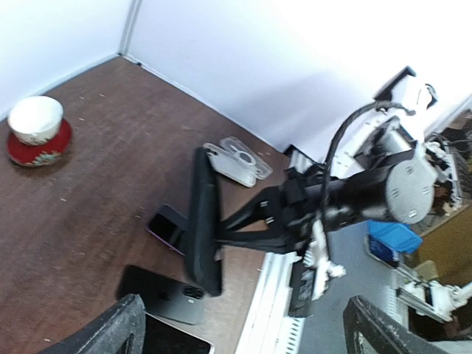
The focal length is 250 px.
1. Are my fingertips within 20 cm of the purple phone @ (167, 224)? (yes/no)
no
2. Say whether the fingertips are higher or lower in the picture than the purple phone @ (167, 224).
lower
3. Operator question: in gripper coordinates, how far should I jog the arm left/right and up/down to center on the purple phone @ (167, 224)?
left: 14.9 cm, then down: 17.4 cm
